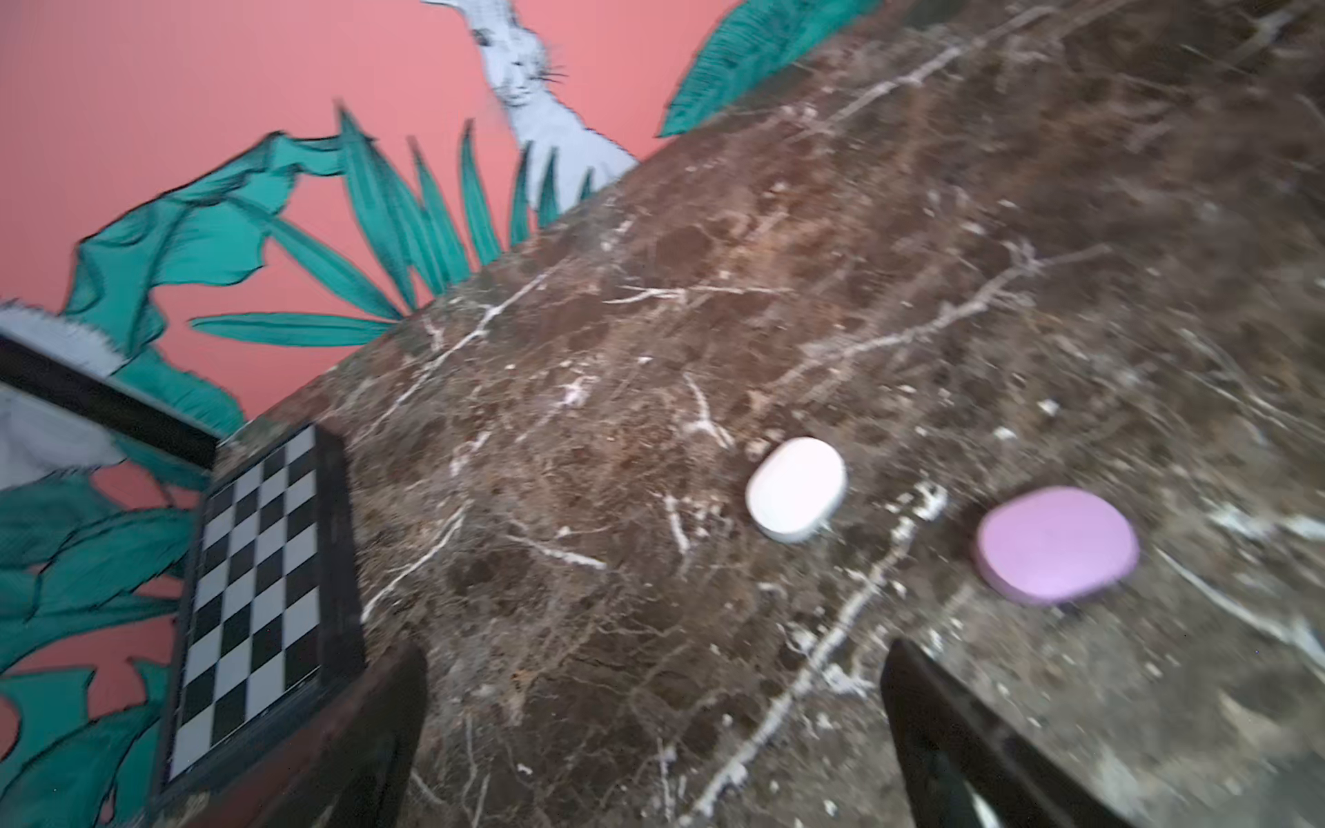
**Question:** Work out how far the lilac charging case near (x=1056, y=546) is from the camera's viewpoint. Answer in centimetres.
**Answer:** 21.5 centimetres or so.

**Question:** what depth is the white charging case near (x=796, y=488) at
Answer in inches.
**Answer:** I'd estimate 10.3 inches.

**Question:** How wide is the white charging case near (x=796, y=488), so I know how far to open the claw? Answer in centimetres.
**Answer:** The white charging case near (x=796, y=488): about 6.1 centimetres.

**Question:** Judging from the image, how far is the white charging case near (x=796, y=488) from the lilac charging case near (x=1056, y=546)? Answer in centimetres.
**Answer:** Around 11.7 centimetres.

